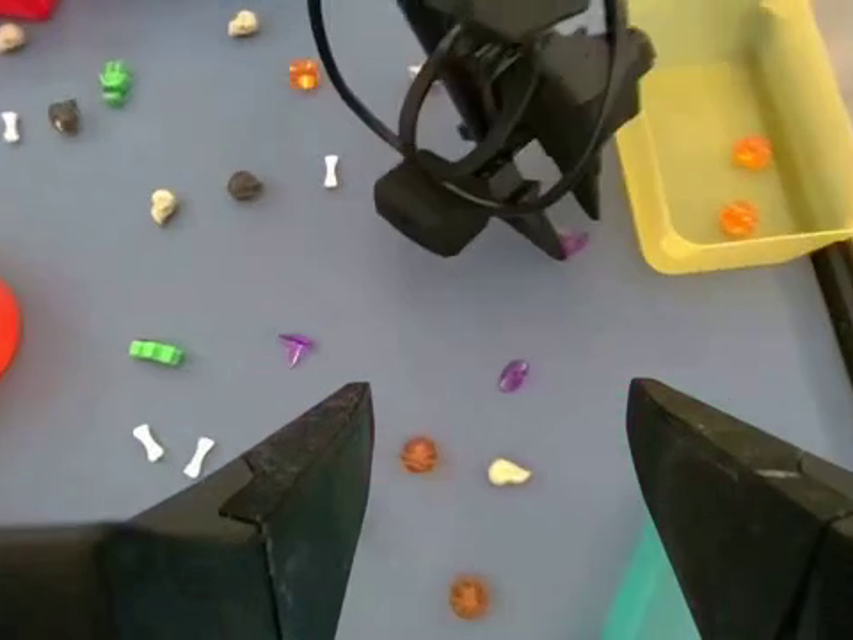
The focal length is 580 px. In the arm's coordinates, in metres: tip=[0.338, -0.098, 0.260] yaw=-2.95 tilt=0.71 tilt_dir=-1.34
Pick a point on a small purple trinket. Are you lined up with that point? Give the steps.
Small purple trinket: pixel (514, 372)
Spot straight below the gripper: (472, 497)
Error right in the picture ≈ 0.027 m
Error up in the picture ≈ 0.078 m
Picture right, in the arm's axes = (cos(yaw), sin(yaw)) = (cos(-2.95), sin(-2.95)) = (-0.982, -0.190)
Picture up, in the arm's axes = (-sin(yaw), cos(yaw)) = (0.190, -0.982)
Move = error right × picture right + error up × picture up = 0.027 × (-0.982, -0.190) + 0.078 × (0.190, -0.982) = (-0.012, -0.082) m
New position = tip + move = (0.338, -0.098) + (-0.012, -0.082) = (0.326, -0.180) m
Distance to move = √((-0.012)² + (-0.082)²) = 0.083 m
Lined up (within 0.02 m)? 0.083 ≥ 0.02, so no
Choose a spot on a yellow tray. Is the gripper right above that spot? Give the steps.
Yellow tray: pixel (740, 82)
Spot straight below the gripper: (472, 497)
Error right in the picture ≈ 0.206 m
Error up in the picture ≈ 0.299 m
Picture right, in the arm's axes = (cos(yaw), sin(yaw)) = (cos(-2.95), sin(-2.95)) = (-0.982, -0.190)
Picture up, in the arm's axes = (-sin(yaw), cos(yaw)) = (0.190, -0.982)
Move = error right × picture right + error up × picture up = 0.206 × (-0.982, -0.190) + 0.299 × (0.190, -0.982) = (-0.145, -0.333) m
New position = tip + move = (0.338, -0.098) + (-0.145, -0.333) = (0.193, -0.431) m
Distance to move = √((-0.145)² + (-0.333)²) = 0.363 m
Lined up (within 0.02 m)? 0.363 ≥ 0.02, so no
